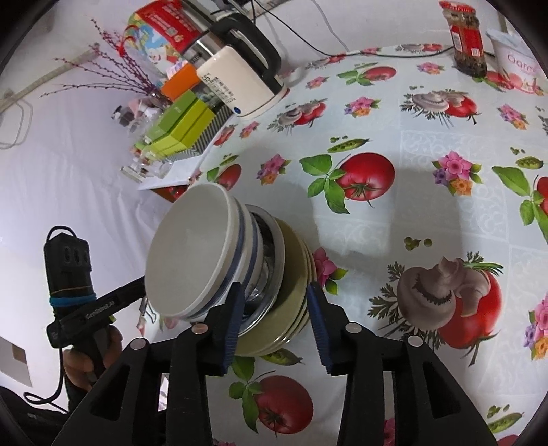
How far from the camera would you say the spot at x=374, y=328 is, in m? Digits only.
0.144
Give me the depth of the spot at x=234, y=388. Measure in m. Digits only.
0.190
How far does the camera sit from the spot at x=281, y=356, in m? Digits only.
0.179
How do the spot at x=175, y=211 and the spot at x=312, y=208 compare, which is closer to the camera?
spot at x=175, y=211
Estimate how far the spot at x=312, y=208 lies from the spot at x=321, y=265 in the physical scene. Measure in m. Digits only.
0.068
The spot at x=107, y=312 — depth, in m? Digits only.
0.131
